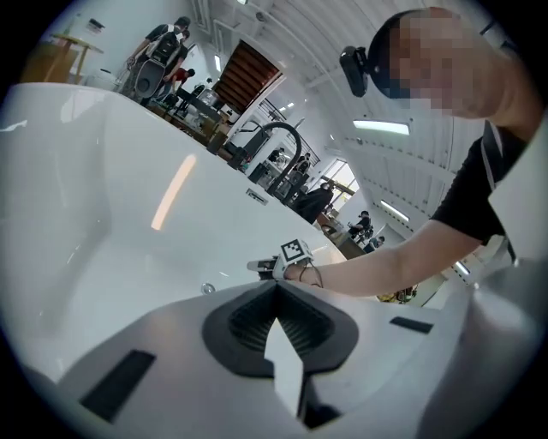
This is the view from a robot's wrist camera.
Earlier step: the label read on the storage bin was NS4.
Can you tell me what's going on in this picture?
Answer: A person in a black shirt and dark cap reaches an arm over a glossy white basin in a busy workshop-like room, with other people in the background.
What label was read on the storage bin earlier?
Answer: The label read on the storage bin was NS4.
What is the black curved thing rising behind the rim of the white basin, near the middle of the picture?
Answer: A black curved faucet
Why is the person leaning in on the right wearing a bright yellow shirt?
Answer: The shirt is black, not yellow.
depth check: the black curved faucet at column 298, row 144 vs pixel column 276, row 214, which is farther
Reply in plain English.
Answer: When the black curved faucet at column 298, row 144 and pixel column 276, row 214 are compared by camera distance, the farther is pixel column 276, row 214.
How far away from the viewer does pixel column 236, row 229 sit in m? Reply in plain English.
Answer: From where the picture was taken, pixel column 236, row 229 is about 0.560 m away.
